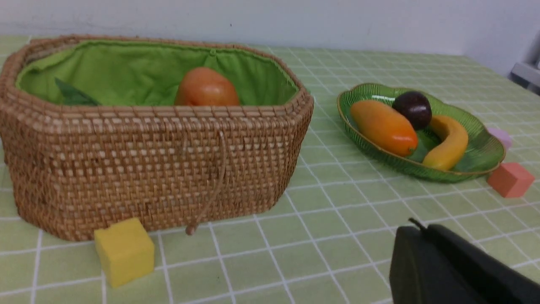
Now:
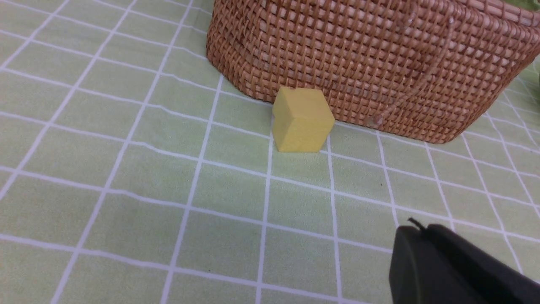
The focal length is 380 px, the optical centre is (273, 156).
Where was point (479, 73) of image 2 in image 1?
[265, 158]
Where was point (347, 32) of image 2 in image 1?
[138, 167]
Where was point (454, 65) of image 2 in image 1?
[242, 159]
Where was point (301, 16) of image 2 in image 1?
[89, 169]
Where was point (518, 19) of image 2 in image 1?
[274, 113]
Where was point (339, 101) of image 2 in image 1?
[161, 215]
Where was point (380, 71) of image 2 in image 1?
[184, 183]
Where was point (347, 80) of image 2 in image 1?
[159, 198]
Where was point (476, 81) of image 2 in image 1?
[266, 163]
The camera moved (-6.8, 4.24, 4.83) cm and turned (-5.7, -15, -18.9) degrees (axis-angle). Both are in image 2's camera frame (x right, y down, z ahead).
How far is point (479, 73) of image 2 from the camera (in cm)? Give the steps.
In image 1: (265, 158)
Lens distortion: small
With the camera's turn undone = (265, 158) rotated by (5.7, 15, 18.9) degrees = (371, 134)
Parallax in x = 371 - 479 = -108 px
Pixels from centre = 371 - 273 = 98 px
Depth = (focal length * move right - pixels from centre * move ahead) / parallax = (380 * (-6.8) - 98 * 4.83) / (-108) = (-2584 - 473.34) / (-108) = -3057.34 / (-108) = 28.3 cm
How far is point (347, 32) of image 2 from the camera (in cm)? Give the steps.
In image 1: (138, 167)
Lens distortion: small
With the camera's turn undone = (138, 167) rotated by (5.7, 15, 18.9) degrees = (250, 104)
Parallax in x = 250 - 347 = -97 px
Pixels from centre = 250 - 273 = -23 px
Depth = (focal length * move right - pixels from centre * move ahead) / parallax = (380 * (-6.8) - (-23) * 4.83) / (-97) = (-2584 - (-111.09)) / (-97) = -2472.91 / (-97) = 25.5 cm
